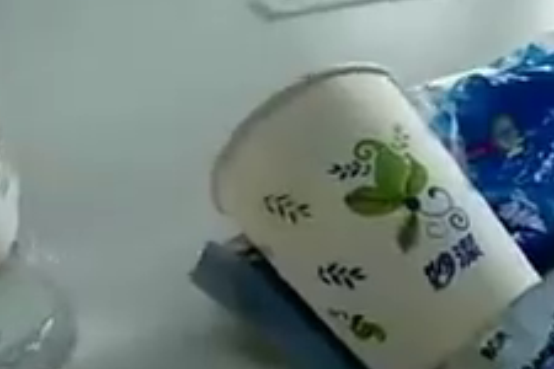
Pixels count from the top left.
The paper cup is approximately 56 mm in width.
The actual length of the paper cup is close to 84 mm.
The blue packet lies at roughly 211 mm from the camera.
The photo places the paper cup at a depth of 128 mm.
